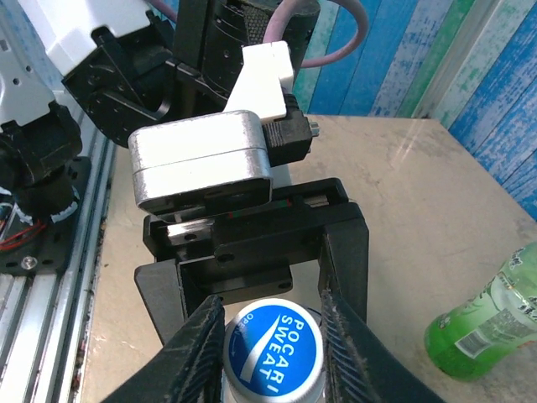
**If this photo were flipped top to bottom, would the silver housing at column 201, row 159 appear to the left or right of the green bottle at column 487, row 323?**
left

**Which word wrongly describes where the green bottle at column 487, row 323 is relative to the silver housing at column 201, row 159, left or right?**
left

